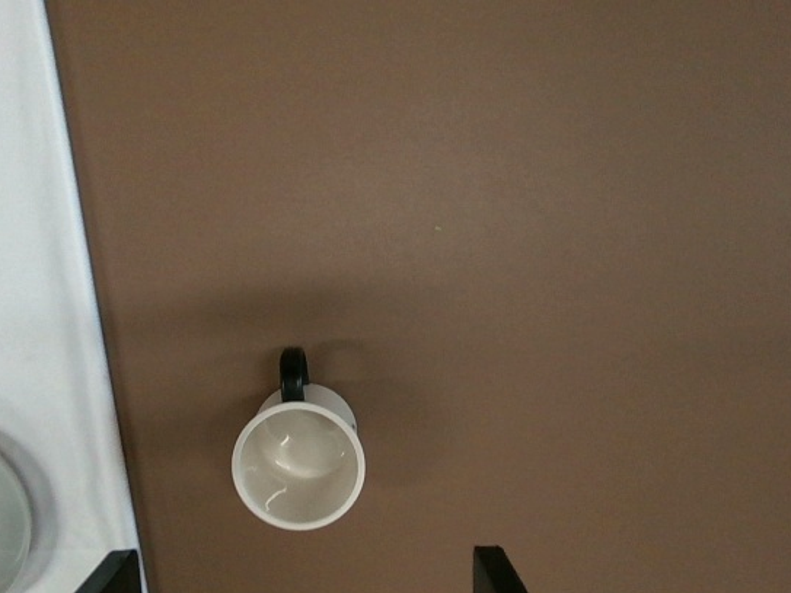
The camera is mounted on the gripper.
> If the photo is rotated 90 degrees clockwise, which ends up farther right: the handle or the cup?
the handle
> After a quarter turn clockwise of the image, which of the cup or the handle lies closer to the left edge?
the cup
